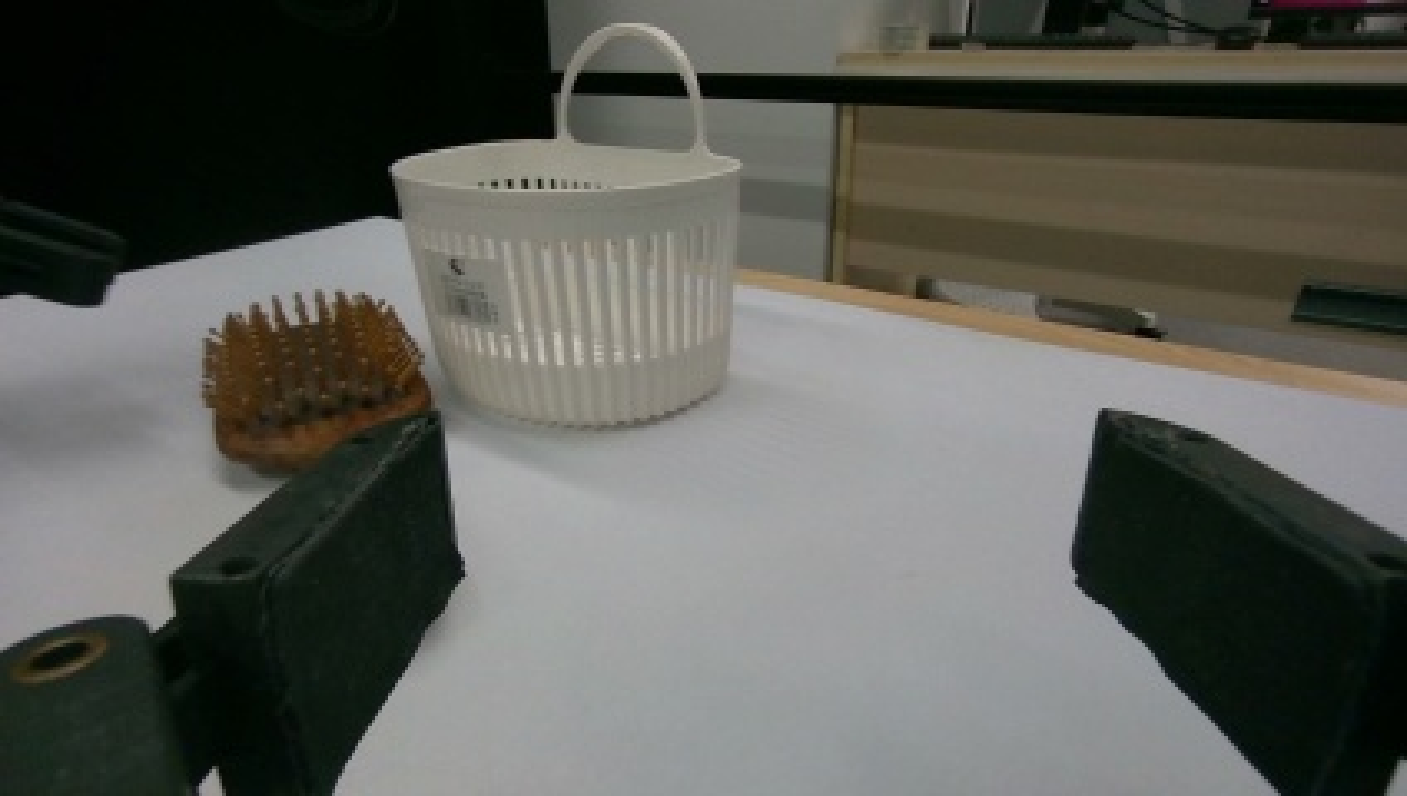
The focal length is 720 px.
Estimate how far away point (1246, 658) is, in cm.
7.4
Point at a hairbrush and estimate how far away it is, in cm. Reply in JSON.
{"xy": [313, 376], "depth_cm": 29.1}
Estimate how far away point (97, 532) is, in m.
0.248
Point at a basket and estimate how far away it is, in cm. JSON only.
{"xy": [572, 283], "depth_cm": 27.9}
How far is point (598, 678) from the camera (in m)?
0.190
